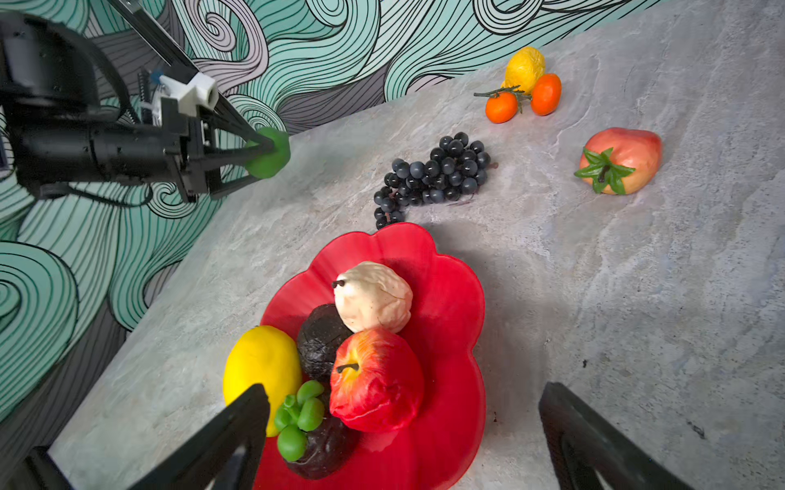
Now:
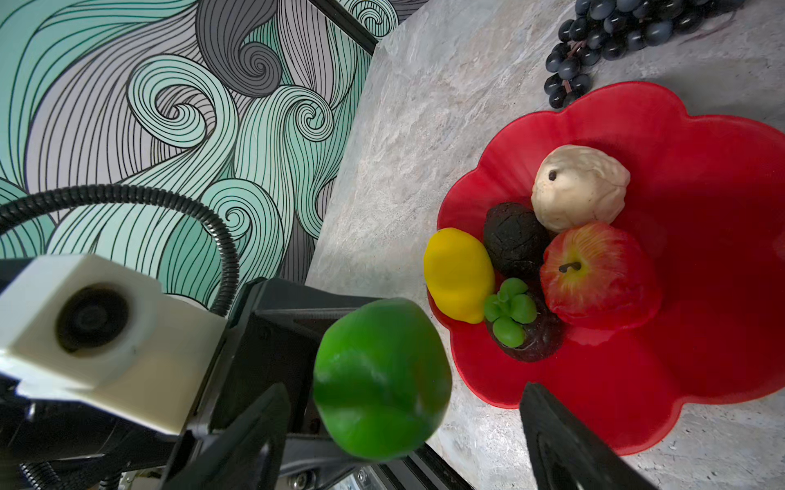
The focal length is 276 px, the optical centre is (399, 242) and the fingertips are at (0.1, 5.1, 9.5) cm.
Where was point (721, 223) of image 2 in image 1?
[456, 333]
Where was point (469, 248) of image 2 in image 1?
[279, 347]
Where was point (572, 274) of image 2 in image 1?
[350, 375]
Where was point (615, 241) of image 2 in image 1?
[382, 345]
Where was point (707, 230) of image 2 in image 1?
[451, 338]
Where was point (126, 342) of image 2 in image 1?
out of view
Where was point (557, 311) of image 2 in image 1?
[335, 414]
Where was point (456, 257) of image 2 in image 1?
[261, 357]
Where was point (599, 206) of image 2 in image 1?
[382, 313]
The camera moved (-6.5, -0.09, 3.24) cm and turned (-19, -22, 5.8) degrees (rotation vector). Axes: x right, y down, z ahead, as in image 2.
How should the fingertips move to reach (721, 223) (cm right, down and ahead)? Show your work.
Match in image 1: (456, 333)
Lens distortion: small
With the camera's turn undone = (456, 333) rotated by (19, 22, -5.8) degrees = (582, 232)
Parallax in x = 582 - 721 = -139 px
Pixels from centre = 582 - 399 = 183 px
Depth = (focal length * move right - pixels from centre * move ahead) / parallax = (276 * (-6.5) - 183 * 3.24) / (-139) = (-1794 - 592.92) / (-139) = -2386.92 / (-139) = 17.2 cm
Right of the camera = (x - centre x) * depth / focal length = (721 - 399) * 17.2 / 276 = 20.1 cm
Down from the camera = (y - centre y) * depth / focal length = (223 - 242) * 17.2 / 276 = -1.2 cm
Offset = (right, down, depth) - fingertips = (20.1, -1.2, 17.2) - (0.1, 5.1, 9.5) = (20.0, -6.3, 7.7) cm
Would the fingertips close on that exact spot? no
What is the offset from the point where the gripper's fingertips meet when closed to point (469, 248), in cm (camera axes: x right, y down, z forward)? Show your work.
Match in image 1: (279, 347)
Lens distortion: small
With the camera's turn undone = (279, 347) rotated by (19, 22, -5.8) degrees = (401, 251)
Parallax in x = 401 - 469 = -68 px
Pixels from centre = 401 - 399 = 2 px
Depth = (focal length * move right - pixels from centre * move ahead) / parallax = (276 * (-6.5) - 2 * 3.24) / (-68) = (-1794 - 6.48) / (-68) = -1800.48 / (-68) = 26.5 cm
Right of the camera = (x - centre x) * depth / focal length = (469 - 399) * 26.5 / 276 = 6.7 cm
Down from the camera = (y - centre y) * depth / focal length = (248 - 242) * 26.5 / 276 = 0.6 cm
Offset = (right, down, depth) - fingertips = (6.7, 0.6, 26.5) - (0.1, 5.1, 9.5) = (6.6, -4.5, 17.0) cm
Would the fingertips close on that exact spot? no
